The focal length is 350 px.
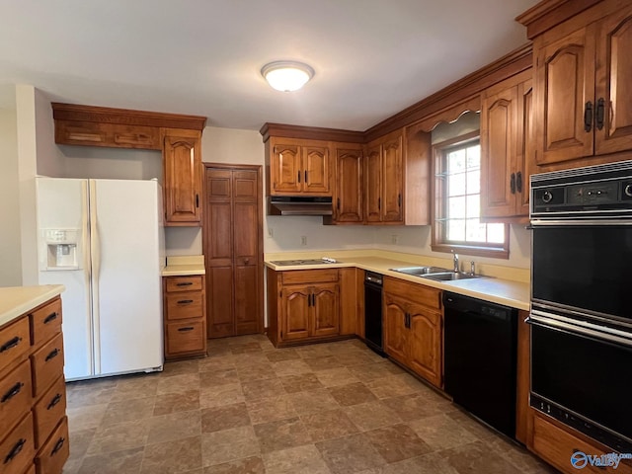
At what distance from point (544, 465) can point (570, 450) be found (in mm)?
276

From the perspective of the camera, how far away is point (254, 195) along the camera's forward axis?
4184mm

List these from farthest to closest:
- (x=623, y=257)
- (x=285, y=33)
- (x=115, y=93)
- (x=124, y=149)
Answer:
(x=124, y=149), (x=115, y=93), (x=285, y=33), (x=623, y=257)

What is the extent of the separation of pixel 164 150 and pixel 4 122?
1500 mm

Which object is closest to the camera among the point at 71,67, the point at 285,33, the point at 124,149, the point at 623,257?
the point at 623,257

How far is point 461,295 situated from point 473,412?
2.53 ft

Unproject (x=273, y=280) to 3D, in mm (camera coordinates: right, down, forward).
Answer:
(-479, 490, 3893)

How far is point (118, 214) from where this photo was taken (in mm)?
2953

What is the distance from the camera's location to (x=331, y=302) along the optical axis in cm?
387

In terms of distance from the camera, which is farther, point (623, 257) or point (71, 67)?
point (71, 67)

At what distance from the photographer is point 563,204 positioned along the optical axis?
5.49ft

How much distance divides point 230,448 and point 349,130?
3.36m

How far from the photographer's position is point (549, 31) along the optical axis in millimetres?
1782

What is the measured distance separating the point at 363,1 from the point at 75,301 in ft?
9.92

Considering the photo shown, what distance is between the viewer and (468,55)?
232 cm

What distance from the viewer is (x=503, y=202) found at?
236 centimetres

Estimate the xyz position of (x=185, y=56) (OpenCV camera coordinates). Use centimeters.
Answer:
(-85, -118, 228)

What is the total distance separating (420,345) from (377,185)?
186 centimetres

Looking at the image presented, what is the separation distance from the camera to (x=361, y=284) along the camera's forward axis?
12.6 feet

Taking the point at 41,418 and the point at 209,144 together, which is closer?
the point at 41,418

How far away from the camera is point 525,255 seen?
2621mm

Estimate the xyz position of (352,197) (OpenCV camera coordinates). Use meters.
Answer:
(0.43, -0.48, 4.20)

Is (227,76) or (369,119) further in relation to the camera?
(369,119)
